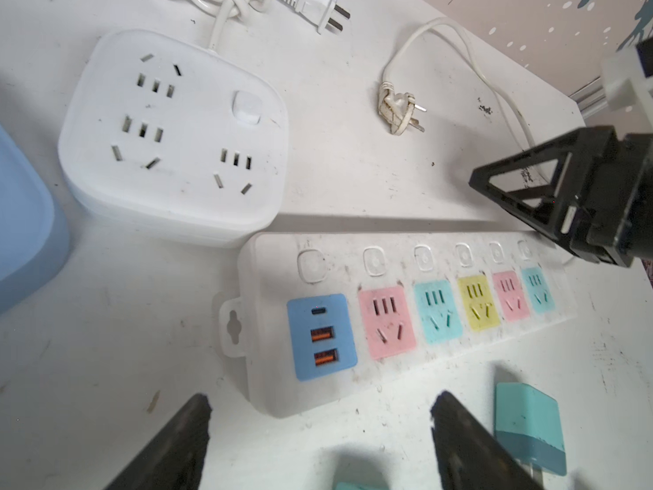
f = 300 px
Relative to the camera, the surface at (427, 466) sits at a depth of 18.8 cm.
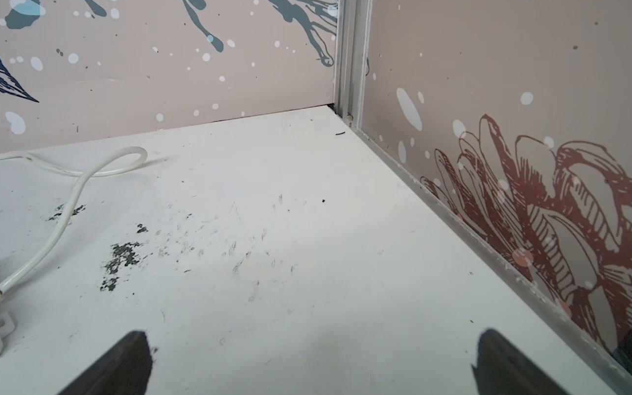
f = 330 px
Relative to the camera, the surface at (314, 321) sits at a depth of 24.1 cm.
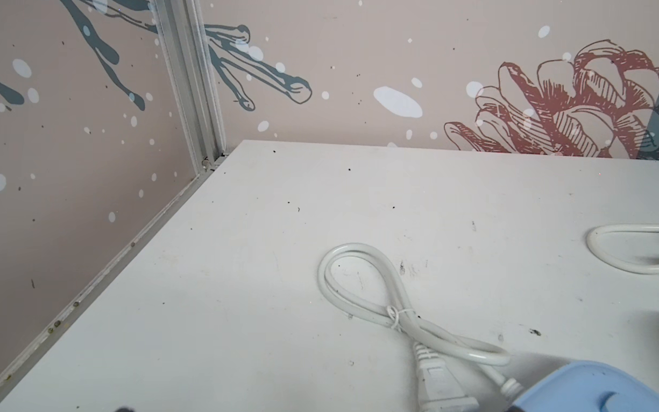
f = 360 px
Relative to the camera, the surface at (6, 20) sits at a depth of 27.6 cm.
